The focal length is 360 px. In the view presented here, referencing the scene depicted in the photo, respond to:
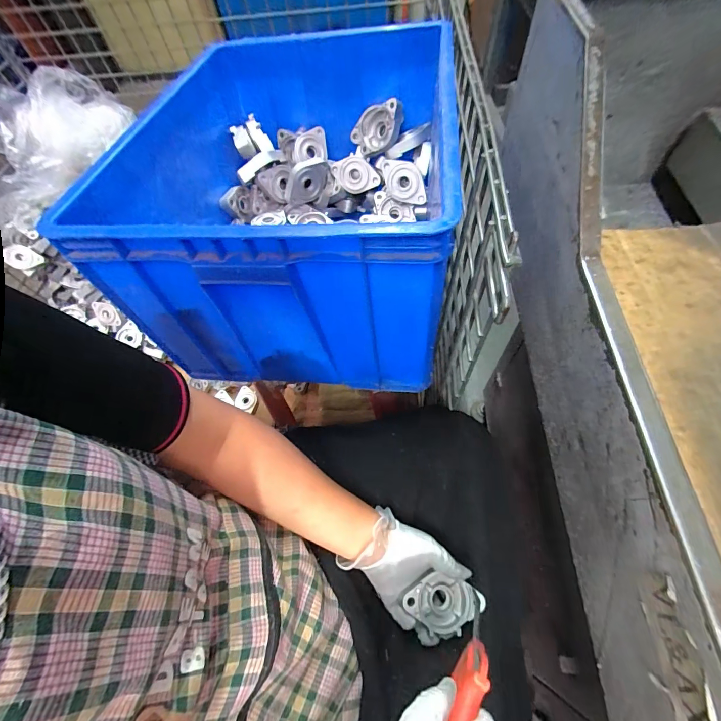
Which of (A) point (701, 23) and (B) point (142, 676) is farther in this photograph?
(A) point (701, 23)

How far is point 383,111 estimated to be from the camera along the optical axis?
648 millimetres

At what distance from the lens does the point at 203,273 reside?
36.0cm

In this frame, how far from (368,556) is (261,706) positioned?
0.494 ft

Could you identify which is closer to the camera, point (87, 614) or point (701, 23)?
point (87, 614)

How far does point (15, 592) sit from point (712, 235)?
56.9cm

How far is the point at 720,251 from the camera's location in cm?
33.6

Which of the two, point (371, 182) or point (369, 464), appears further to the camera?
point (371, 182)

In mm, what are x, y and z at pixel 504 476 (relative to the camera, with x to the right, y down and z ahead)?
(295, 237, 732)

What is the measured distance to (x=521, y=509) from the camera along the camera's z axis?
2.293ft

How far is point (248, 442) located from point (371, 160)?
59.2 cm

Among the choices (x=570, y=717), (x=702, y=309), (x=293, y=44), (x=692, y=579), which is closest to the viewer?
(x=692, y=579)

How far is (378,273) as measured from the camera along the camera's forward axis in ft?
1.13

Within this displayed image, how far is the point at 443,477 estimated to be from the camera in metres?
0.45

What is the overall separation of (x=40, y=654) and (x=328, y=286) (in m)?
0.32

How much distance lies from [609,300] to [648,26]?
0.42 m

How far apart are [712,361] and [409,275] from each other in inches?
9.89

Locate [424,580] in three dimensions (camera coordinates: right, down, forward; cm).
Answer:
(7.9, 27.1, 44.0)

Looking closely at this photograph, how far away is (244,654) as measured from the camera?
0.29 m

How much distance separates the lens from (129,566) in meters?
0.20

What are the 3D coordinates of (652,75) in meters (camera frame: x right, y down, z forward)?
(0.386, -0.376, 0.471)

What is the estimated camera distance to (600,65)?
0.31 m

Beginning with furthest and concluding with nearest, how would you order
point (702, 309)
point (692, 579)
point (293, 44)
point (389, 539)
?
point (293, 44) > point (389, 539) > point (702, 309) > point (692, 579)
